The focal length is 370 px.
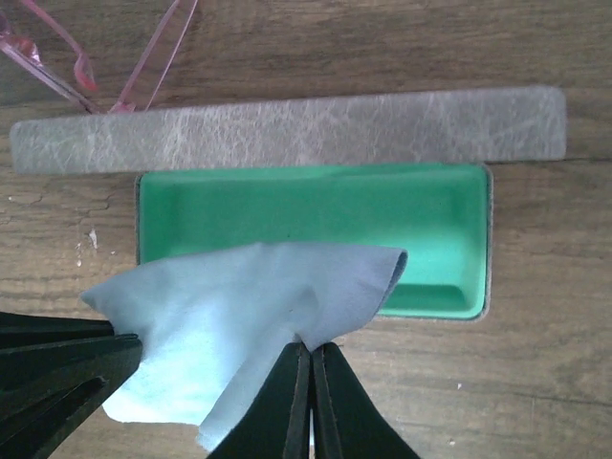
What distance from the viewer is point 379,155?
0.093 m

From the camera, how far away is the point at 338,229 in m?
0.177

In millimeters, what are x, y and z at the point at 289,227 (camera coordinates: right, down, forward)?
(-7, -1, 182)

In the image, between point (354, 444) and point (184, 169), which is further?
point (184, 169)

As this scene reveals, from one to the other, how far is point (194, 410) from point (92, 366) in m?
0.040

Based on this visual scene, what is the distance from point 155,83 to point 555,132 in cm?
18.3

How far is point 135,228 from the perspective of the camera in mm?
202

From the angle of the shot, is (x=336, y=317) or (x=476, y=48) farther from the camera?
(x=476, y=48)

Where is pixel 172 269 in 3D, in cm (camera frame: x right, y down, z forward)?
(-4.8, 1.4, 13.6)

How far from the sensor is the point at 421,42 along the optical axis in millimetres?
166

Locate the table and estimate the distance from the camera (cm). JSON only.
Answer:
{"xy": [535, 383], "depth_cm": 16.4}

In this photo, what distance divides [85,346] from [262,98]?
0.130 m

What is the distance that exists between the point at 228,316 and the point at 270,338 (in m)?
0.022

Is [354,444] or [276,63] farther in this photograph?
[276,63]

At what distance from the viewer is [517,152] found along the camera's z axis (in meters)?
0.086

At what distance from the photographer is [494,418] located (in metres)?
0.168

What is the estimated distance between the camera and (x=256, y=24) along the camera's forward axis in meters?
0.181

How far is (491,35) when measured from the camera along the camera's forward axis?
0.159 m
